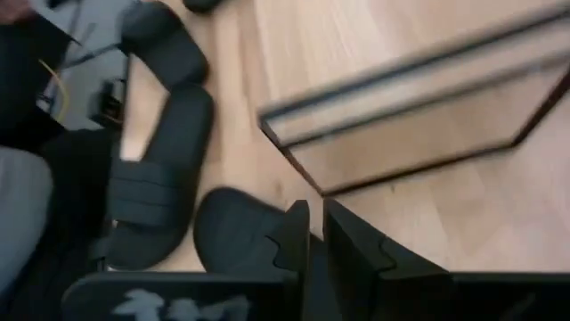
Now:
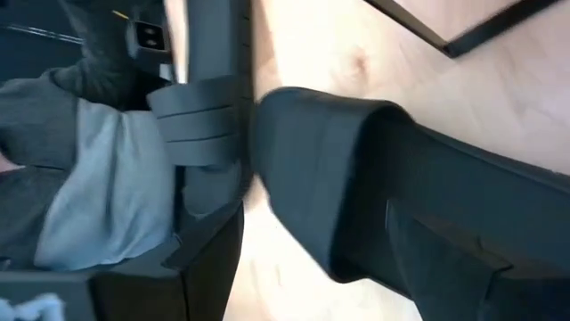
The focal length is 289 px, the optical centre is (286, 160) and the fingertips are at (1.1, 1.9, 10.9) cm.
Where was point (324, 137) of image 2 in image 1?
[258, 225]
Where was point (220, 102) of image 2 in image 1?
[177, 184]
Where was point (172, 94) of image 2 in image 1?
[141, 167]
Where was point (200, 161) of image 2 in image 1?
[153, 221]
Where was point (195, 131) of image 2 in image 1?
[151, 198]
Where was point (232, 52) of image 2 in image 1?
[193, 153]
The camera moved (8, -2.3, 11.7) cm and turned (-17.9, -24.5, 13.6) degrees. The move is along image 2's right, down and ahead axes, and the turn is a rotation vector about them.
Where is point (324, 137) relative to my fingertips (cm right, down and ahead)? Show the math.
In image 1: (258, 225)
Lens distortion: small
With the camera's turn undone = (258, 225) rotated by (17.9, 24.5, -13.6) degrees = (390, 124)
Parallax in x = 390 - 324 = 66 px
Pixels from centre = 390 - 286 = 104 px
Depth = (focal length × move right - pixels from centre × move ahead) / parallax = (289 × 8 - 104 × 11.7) / 66 = (2312 - 1216.8) / 66 = 1095.2 / 66 = 16.6 cm
Right of the camera = (x - centre x) × depth / focal length = (324 - 286) × 16.6 / 289 = 2.2 cm
Down from the camera = (y - centre y) × depth / focal length = (137 - 160) × 16.6 / 289 = -1.3 cm
From the fingertips = (right, down, depth) - fingertips = (2.2, -1.3, 16.6) - (1.1, 1.9, 10.9) = (1.1, -3.2, 5.7) cm
Would the fingertips close on that exact spot? no
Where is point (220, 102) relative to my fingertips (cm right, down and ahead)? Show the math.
In image 1: (177, 184)
Lens distortion: small
With the camera's turn undone = (177, 184) rotated by (17.9, 24.5, -13.6) degrees = (302, 103)
Parallax in x = 302 - 220 = 82 px
Pixels from centre = 302 - 286 = 16 px
Depth = (focal length × move right - pixels from centre × move ahead) / parallax = (289 × 8 - 16 × 11.7) / 82 = (2312 - 187.2) / 82 = 2124.8 / 82 = 25.9 cm
Right of the camera = (x - centre x) × depth / focal length = (220 - 286) × 25.9 / 289 = -5.9 cm
Down from the camera = (y - centre y) × depth / focal length = (102 - 160) × 25.9 / 289 = -5.2 cm
From the fingertips = (right, down, depth) - fingertips = (-5.9, -5.2, 25.9) - (1.1, 1.9, 10.9) = (-7.0, -7.1, 15.0) cm
Would the fingertips close on that exact spot? no
